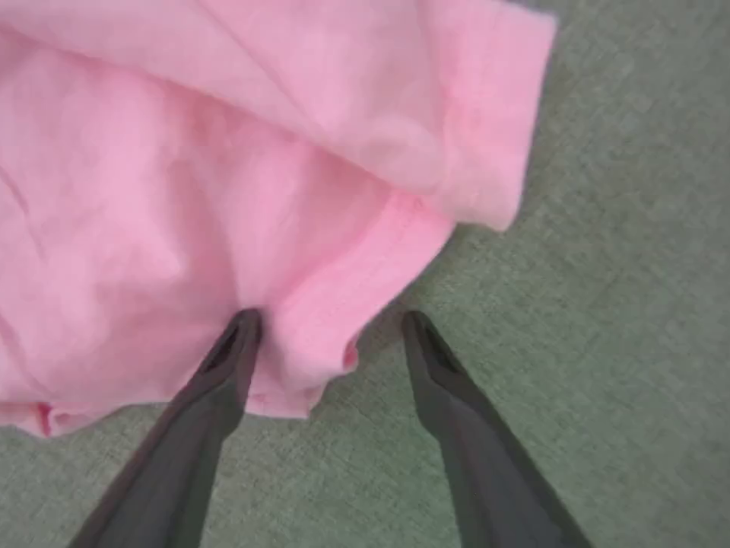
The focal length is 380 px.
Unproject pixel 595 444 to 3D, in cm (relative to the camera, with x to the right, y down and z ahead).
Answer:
(6.9, 5.1, 11.6)

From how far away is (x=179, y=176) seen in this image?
0.290 ft

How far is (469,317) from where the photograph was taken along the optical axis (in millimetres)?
110

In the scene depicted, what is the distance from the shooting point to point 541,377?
113 millimetres

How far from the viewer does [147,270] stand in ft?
0.29

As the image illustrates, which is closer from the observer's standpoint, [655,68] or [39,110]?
[39,110]

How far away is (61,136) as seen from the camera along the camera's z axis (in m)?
0.09

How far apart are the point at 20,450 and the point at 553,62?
0.630ft

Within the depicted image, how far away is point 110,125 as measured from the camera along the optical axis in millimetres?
86

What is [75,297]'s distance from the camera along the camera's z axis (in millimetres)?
87

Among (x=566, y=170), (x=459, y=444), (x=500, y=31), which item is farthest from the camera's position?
(x=566, y=170)

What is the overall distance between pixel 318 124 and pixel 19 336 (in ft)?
0.31

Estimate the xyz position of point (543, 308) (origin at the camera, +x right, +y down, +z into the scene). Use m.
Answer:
(0.051, 0.010, 0.112)

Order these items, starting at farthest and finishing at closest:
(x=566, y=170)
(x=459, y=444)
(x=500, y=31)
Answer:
(x=566, y=170) → (x=500, y=31) → (x=459, y=444)

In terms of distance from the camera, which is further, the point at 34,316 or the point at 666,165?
the point at 666,165

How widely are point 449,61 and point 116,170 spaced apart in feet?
0.28

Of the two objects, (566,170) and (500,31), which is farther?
(566,170)

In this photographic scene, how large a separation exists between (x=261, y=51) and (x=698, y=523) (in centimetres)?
19.0

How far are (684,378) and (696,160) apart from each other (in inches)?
2.59

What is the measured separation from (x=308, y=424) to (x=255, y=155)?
2.97 inches

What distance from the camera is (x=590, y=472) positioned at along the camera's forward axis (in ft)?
0.38

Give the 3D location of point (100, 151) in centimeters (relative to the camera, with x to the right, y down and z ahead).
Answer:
(-6.6, -3.0, 8.7)

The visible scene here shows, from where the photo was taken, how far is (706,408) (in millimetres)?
121
